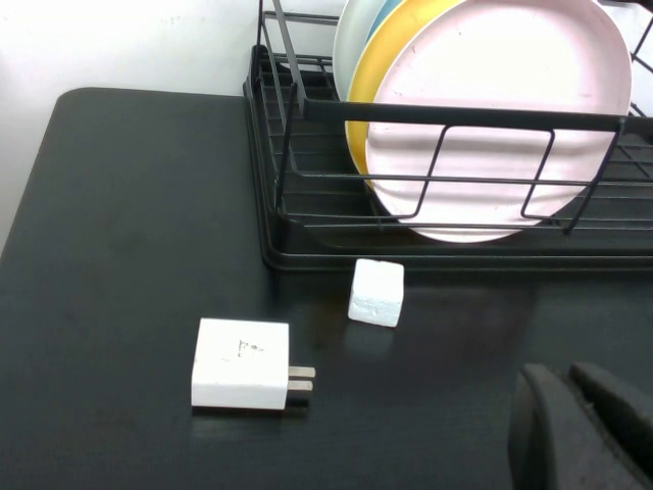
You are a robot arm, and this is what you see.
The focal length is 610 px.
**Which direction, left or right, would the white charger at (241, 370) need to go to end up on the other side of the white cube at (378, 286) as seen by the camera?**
Right.

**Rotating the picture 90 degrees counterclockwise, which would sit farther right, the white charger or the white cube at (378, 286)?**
The white charger.

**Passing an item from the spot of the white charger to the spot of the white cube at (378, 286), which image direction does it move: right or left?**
Right.

